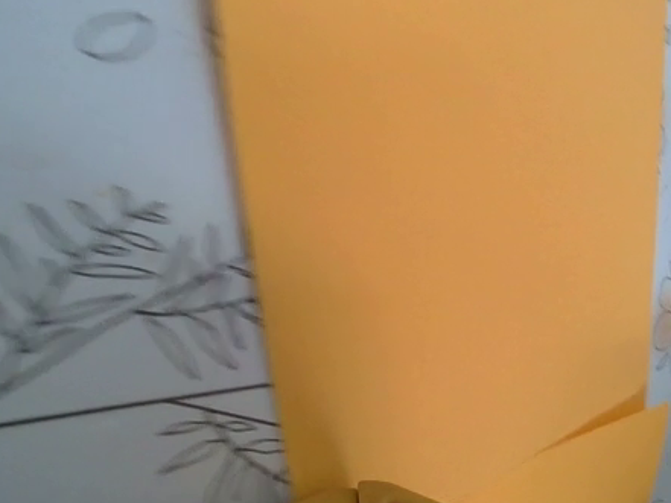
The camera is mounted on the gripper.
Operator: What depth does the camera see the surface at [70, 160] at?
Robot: about 7 cm
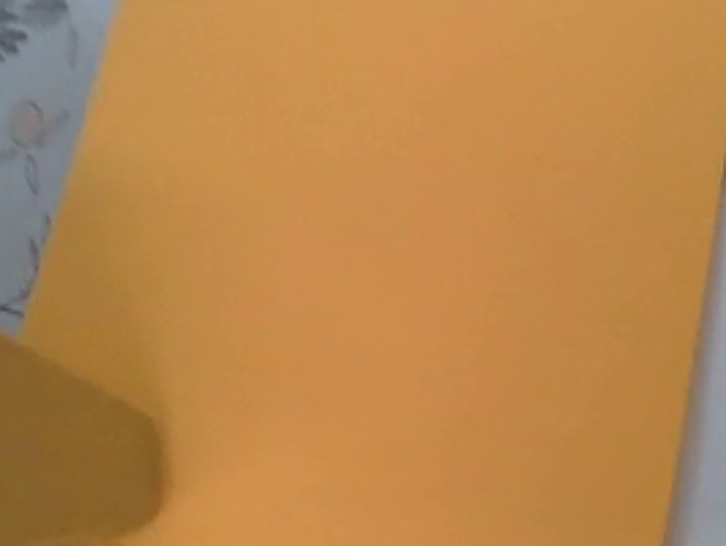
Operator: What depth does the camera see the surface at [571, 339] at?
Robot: about 16 cm
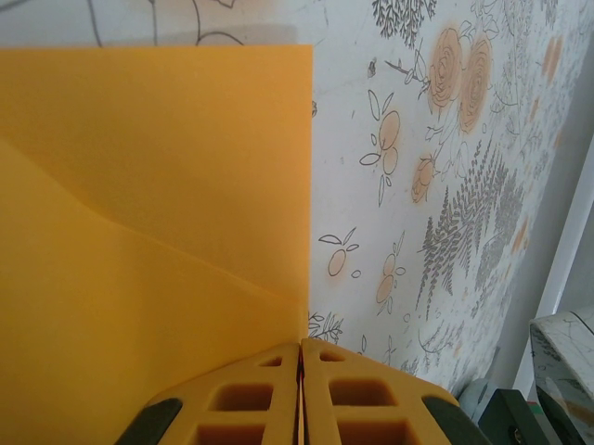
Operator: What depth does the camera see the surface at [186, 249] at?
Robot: about 6 cm
